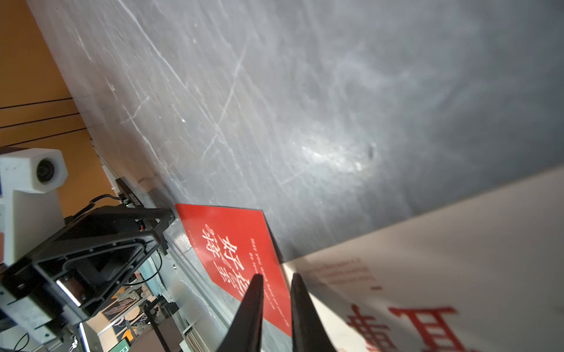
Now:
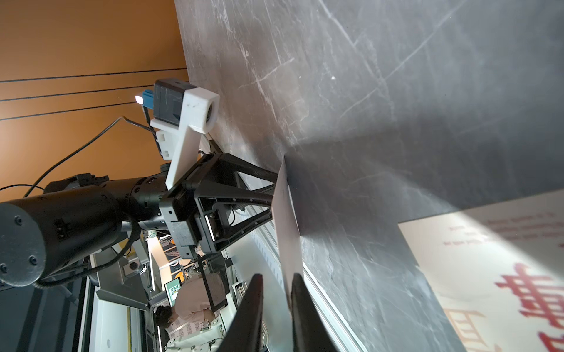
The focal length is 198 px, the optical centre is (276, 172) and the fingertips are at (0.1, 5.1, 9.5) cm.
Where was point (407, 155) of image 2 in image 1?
[257, 201]
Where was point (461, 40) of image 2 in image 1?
[254, 91]
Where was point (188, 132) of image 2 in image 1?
[18, 196]
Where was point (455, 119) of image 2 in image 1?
[275, 168]
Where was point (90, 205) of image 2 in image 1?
out of view
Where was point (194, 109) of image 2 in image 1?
[16, 171]
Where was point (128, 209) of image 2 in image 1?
out of view
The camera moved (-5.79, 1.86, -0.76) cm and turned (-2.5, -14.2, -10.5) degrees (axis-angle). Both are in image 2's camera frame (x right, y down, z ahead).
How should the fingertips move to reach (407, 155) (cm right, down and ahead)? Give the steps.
In image 1: (257, 201)
Lens distortion: small
With the camera's turn undone = (257, 201) rotated by (2.5, 14.2, 10.5) degrees = (302, 193)
Shift in x = 302 - 407 = -105 px
Pixels from centre = 302 - 276 = 26 px
Depth = (focal length * move right - pixels from centre * move ahead) / shift = (198 * (-5.79) - 26 * (-0.76)) / (-105) = (-1146.42 - (-19.76)) / (-105) = -1126.66 / (-105) = 10.7 cm
Right of the camera = (x - centre x) * depth / focal length = (407 - 276) * 10.7 / 198 = 7.1 cm
Down from the camera = (y - centre y) * depth / focal length = (155 - 172) * 10.7 / 198 = -0.9 cm
Offset = (right, down, depth) - fingertips = (7.1, -0.9, 10.7) - (0.1, 5.1, 9.5) = (7.0, -6.0, 1.2) cm
Between the fingers? no
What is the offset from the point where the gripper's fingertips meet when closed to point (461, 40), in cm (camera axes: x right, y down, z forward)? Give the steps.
In image 1: (254, 91)
Lens distortion: small
With the camera's turn undone = (254, 91) rotated by (2.5, 14.2, 10.5) degrees = (320, 81)
Shift in x = 320 - 461 = -141 px
Pixels from centre = 320 - 276 = 44 px
Depth = (focal length * move right - pixels from centre * move ahead) / shift = (198 * (-5.79) - 44 * (-0.76)) / (-141) = (-1146.42 - (-33.44)) / (-141) = -1112.98 / (-141) = 7.9 cm
Right of the camera ≈ 7.5 cm
Down from the camera ≈ -4.9 cm
Offset = (right, down, depth) - fingertips = (7.5, -4.9, 7.9) - (0.1, 5.1, 9.5) = (7.4, -10.0, -1.6) cm
Between the fingers? no
